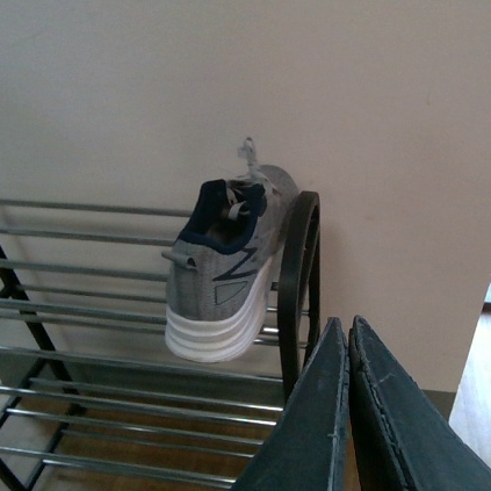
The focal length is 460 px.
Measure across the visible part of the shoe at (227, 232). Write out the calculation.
True span ~ 21.4 cm
Endpoints: (193, 360), (252, 141)
Apparent span = sqrt((252 - 193)**2 + (360 - 141)**2) = 227 px
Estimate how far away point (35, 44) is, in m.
0.517
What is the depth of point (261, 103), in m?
0.527
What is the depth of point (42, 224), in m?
0.665
